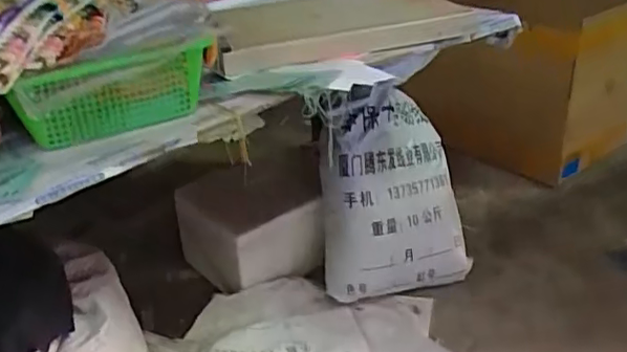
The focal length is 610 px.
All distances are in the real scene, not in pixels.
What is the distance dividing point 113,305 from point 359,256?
1.880 ft

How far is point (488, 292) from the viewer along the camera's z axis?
1.479 metres

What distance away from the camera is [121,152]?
2.690ft

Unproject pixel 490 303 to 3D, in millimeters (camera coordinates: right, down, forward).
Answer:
(420, 303, 1457)

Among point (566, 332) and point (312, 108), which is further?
point (566, 332)

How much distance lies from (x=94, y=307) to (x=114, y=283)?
0.283 ft

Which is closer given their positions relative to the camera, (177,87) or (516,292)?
(177,87)

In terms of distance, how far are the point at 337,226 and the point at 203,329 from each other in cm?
38.3

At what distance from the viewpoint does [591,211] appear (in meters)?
1.712

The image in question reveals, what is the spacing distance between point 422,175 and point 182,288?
637mm

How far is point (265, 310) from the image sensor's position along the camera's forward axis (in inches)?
55.59

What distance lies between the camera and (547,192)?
5.886 ft

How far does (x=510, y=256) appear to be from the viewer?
158.6 centimetres

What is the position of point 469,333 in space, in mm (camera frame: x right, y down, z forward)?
(367, 372, 1444)

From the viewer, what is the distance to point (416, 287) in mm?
1470

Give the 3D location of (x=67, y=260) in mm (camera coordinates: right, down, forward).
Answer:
(-415, 142, 1033)

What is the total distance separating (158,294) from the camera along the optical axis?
144.9 centimetres

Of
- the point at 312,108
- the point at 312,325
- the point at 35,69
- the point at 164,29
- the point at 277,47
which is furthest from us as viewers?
the point at 312,325

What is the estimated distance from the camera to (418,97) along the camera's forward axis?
1.736m

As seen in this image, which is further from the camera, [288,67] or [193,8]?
[288,67]

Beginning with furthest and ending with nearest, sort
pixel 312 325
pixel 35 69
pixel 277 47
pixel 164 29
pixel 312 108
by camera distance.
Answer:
pixel 312 325 → pixel 277 47 → pixel 312 108 → pixel 164 29 → pixel 35 69

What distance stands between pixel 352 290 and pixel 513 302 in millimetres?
386

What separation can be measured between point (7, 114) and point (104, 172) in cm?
17.9
